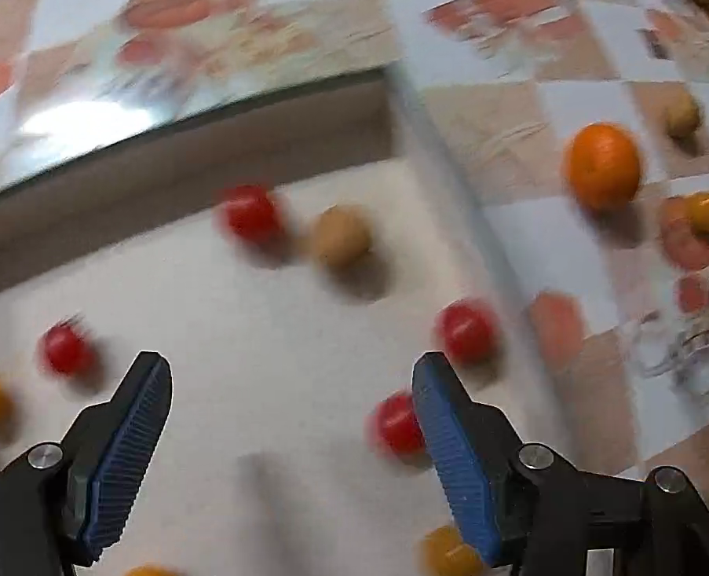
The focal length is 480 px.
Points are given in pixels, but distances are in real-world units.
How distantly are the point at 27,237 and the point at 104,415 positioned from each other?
127 millimetres

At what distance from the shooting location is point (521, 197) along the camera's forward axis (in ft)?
0.67

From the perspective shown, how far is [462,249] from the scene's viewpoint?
0.623 feet

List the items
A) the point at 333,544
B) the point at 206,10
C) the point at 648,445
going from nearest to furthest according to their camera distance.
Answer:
1. the point at 333,544
2. the point at 648,445
3. the point at 206,10

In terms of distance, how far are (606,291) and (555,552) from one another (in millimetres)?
166

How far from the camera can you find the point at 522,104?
0.22m

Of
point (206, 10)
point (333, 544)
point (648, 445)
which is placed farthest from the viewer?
point (206, 10)

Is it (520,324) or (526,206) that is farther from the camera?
(526,206)

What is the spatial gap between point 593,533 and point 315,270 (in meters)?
0.14

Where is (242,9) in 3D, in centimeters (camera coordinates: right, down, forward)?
(-5.5, -14.2, 21.3)

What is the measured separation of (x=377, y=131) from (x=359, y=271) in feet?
0.20

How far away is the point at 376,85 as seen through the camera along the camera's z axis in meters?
0.18

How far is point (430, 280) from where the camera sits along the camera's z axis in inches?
7.39

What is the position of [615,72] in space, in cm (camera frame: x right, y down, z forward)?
(15.8, -11.9, 23.4)

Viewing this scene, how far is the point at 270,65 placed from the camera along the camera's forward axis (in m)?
0.21

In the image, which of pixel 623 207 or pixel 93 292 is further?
pixel 623 207

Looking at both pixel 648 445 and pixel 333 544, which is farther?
pixel 648 445

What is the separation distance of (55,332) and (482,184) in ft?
0.60

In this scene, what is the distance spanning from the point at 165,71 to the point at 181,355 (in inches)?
5.24

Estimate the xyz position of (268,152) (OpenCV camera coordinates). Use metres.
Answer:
(-0.035, -0.055, 0.191)

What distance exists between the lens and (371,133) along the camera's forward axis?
0.20m

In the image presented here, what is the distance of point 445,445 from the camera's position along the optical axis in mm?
98

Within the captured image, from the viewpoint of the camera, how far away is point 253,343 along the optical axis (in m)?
0.17
